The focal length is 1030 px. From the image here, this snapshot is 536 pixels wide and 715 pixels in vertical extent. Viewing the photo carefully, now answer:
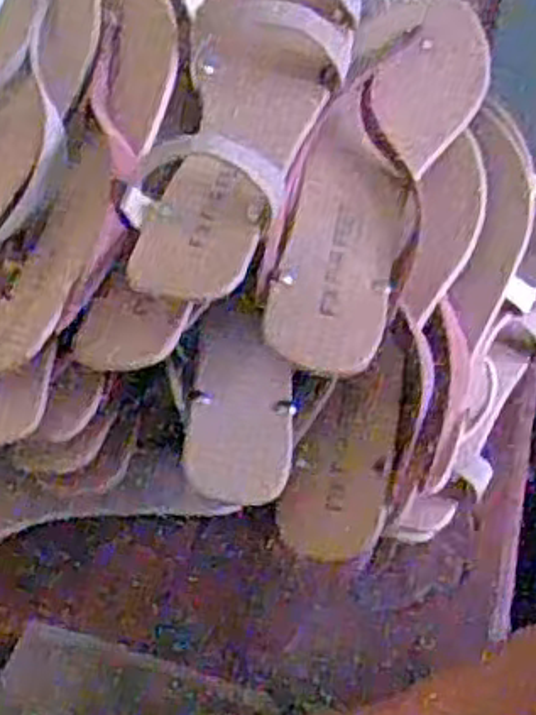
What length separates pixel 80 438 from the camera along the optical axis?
1.590 feet

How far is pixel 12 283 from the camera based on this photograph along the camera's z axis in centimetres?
49.4

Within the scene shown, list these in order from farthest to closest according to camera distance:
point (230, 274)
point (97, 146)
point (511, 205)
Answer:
point (511, 205) → point (97, 146) → point (230, 274)

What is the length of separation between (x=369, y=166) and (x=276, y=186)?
0.263ft

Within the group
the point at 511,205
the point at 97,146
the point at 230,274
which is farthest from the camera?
the point at 511,205

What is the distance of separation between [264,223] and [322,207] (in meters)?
0.054

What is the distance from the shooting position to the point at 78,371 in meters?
0.478

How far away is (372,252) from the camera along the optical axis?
505 millimetres

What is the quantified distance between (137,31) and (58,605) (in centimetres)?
29.5

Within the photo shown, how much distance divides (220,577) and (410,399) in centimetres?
12.9

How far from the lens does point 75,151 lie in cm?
50.5

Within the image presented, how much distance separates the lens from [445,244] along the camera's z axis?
539 mm

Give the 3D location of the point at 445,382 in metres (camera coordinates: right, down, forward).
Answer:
(0.089, 0.014, 0.530)

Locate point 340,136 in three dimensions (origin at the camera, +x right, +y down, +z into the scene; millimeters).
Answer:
(36, -111, 530)

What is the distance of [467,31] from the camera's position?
21.76 inches

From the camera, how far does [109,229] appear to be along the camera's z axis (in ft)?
1.554

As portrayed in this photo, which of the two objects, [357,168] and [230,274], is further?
[357,168]

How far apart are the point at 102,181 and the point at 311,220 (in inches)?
4.05

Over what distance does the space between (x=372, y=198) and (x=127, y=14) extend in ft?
0.510

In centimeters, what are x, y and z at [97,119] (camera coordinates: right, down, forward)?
(-8.4, -11.6, 50.7)

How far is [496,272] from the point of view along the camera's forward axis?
0.605 meters

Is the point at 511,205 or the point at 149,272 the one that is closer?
the point at 149,272

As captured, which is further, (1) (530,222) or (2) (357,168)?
(1) (530,222)
